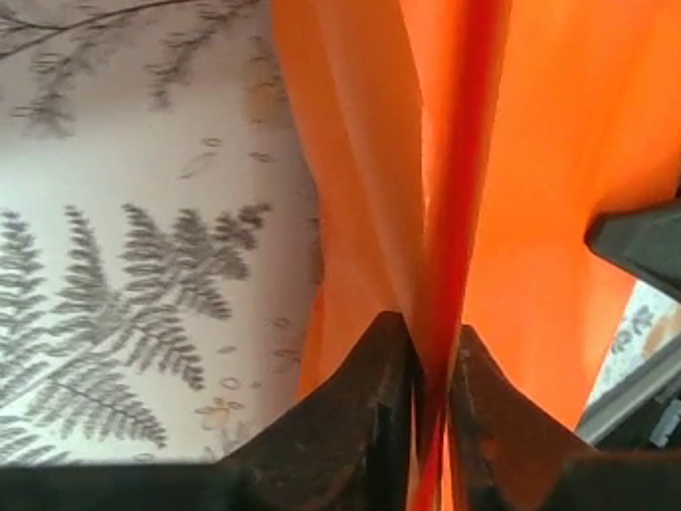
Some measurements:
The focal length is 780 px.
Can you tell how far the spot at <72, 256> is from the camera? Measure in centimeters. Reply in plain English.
I'd say 17.3 cm.
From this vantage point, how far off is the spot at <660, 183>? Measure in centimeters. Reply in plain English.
24.2 cm or so.
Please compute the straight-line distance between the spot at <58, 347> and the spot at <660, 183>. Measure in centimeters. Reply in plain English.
Just about 18.3 cm.
